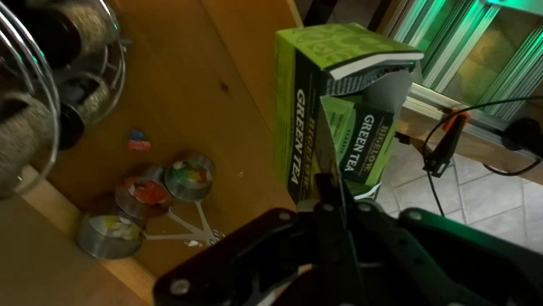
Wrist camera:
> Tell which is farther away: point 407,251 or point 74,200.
point 74,200
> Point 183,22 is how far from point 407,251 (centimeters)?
33.1 cm
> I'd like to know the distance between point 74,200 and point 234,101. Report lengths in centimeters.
28.6 cm
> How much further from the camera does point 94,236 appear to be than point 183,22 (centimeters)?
9.4 cm
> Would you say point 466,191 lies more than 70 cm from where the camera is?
yes
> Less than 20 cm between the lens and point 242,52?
no
